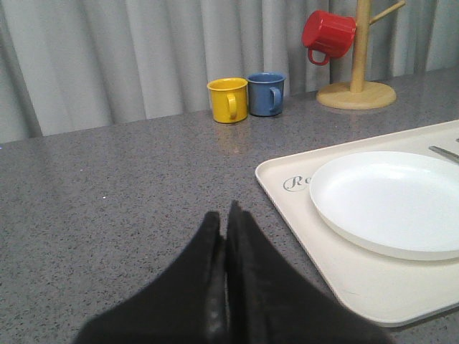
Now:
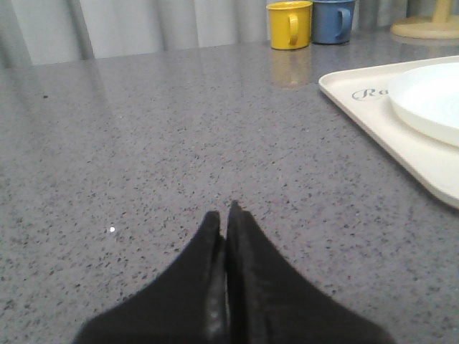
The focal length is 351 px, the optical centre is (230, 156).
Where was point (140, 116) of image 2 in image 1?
[93, 216]
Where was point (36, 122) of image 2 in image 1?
out of view
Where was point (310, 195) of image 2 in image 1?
hidden
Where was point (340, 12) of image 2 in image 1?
[271, 91]
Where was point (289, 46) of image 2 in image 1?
[229, 120]
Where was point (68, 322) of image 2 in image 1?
out of view
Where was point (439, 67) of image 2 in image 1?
[352, 158]
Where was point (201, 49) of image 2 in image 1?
[148, 121]
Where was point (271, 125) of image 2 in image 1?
hidden
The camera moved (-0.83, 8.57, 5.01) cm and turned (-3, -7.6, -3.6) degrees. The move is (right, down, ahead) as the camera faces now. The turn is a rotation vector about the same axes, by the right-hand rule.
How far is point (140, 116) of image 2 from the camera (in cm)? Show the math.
In image 1: (93, 216)
Lens distortion: small
Corrected for the turn = (93, 216) rotated by (3, 7.6, 3.6) degrees = (142, 188)
Parallax in y = 188 - 116 = 72 px
Pixels from centre = 188 - 156 = 32 px
Depth = (focal length * move down - pixels from centre * move ahead) / parallax = (351 * 8.57 - 32 * 5.01) / 72 = (3008.07 - 160.32) / 72 = 2847.75 / 72 = 39.6 cm
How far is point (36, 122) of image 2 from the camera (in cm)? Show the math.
In image 1: out of view, so can't triangulate
Depth ~ 40.8 cm
